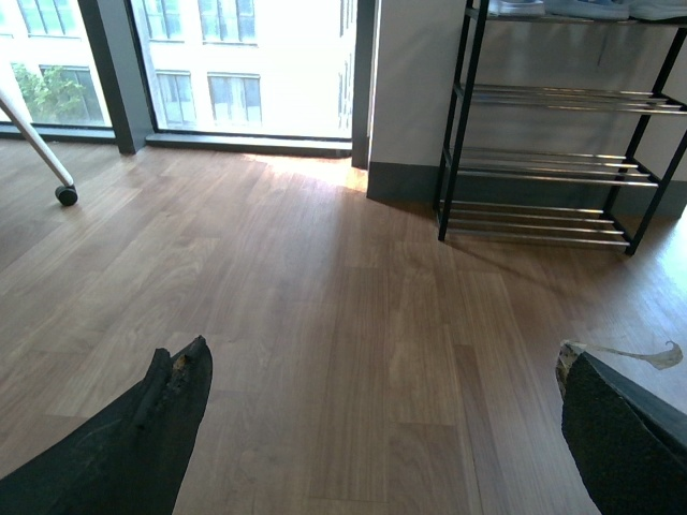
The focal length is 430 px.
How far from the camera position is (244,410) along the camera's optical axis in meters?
0.673

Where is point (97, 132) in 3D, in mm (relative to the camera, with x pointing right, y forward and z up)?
(-973, 1679, 518)

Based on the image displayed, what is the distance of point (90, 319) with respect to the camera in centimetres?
83.4

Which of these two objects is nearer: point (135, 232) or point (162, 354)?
point (162, 354)

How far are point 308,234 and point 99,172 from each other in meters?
0.838

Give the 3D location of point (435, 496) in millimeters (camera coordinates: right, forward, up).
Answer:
(123, 569, -311)

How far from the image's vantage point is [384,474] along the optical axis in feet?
1.945

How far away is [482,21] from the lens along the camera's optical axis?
848 millimetres

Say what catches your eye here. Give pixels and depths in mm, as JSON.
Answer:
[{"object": "black castor", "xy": [64, 193], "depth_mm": 1228}]

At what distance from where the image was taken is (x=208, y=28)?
150.5cm

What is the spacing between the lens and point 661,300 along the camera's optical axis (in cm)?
91.8

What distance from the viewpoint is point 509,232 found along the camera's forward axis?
116.3 centimetres

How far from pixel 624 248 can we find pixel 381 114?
734 millimetres

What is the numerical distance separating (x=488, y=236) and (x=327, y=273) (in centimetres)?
46.1

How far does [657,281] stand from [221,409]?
986mm

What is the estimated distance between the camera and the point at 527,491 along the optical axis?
574 millimetres

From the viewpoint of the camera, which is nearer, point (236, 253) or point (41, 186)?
point (236, 253)

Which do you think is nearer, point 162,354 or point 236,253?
point 162,354
